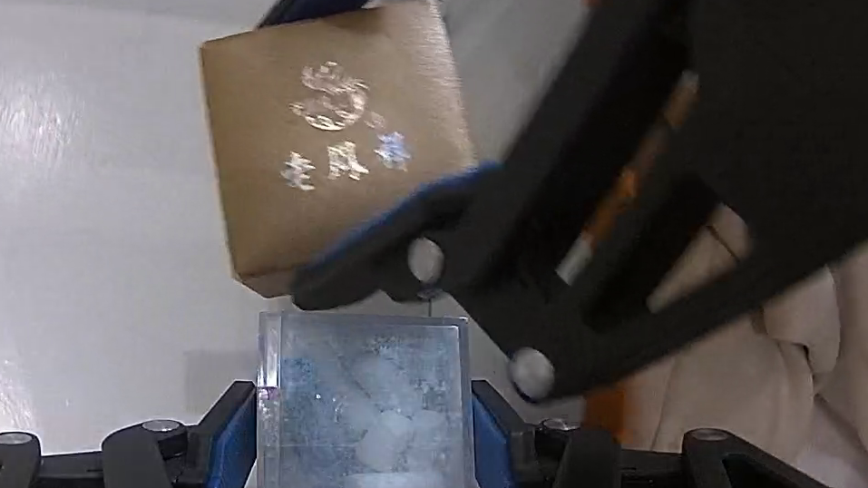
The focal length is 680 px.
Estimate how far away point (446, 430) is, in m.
0.13
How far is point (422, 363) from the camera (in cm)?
13.3
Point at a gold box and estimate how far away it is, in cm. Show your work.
Location: (331, 115)
Edge pixels: (216, 172), (465, 125)
Apparent size = √((465 - 216)² + (172 - 125)²) = 253 px
True size ≈ 5.3 cm
Depth = focal length × true size / apparent size = 680 × 5.3 / 253 = 14.2 cm
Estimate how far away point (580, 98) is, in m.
0.07
